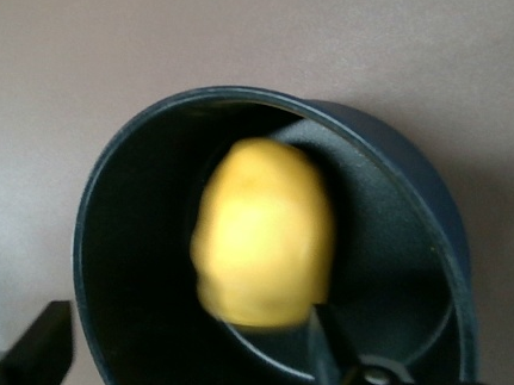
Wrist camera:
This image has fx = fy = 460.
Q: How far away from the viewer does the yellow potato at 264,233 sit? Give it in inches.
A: approx. 7.9 inches
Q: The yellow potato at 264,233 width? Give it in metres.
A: approx. 0.067 metres
